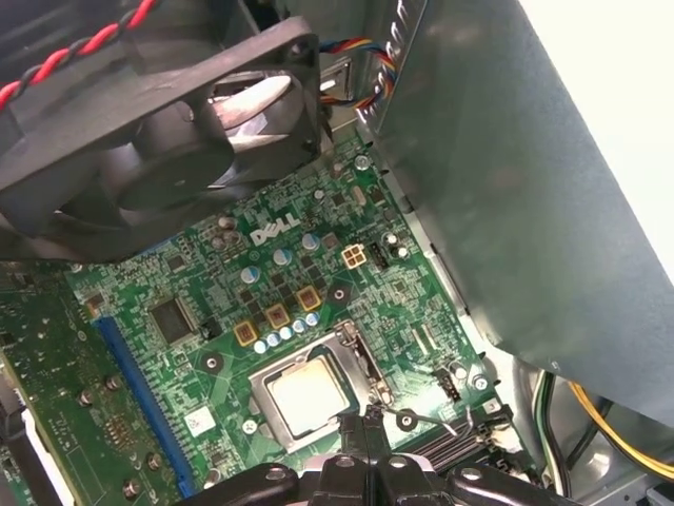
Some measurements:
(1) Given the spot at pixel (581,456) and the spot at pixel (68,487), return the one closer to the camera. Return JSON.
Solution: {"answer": "spot at pixel (68,487)"}
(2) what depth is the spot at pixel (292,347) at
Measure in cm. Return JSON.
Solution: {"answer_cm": 21.8}
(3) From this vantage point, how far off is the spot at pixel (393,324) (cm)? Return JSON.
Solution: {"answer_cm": 22.1}
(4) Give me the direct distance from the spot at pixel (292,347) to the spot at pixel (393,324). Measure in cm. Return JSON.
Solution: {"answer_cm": 5.4}
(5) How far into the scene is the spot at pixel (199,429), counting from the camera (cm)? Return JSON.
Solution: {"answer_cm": 21.5}
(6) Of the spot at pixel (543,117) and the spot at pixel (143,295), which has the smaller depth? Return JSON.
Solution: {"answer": "spot at pixel (543,117)"}
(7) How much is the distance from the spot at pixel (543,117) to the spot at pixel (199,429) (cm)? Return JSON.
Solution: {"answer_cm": 20.8}
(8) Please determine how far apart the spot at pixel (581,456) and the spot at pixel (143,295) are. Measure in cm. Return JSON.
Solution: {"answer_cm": 25.7}
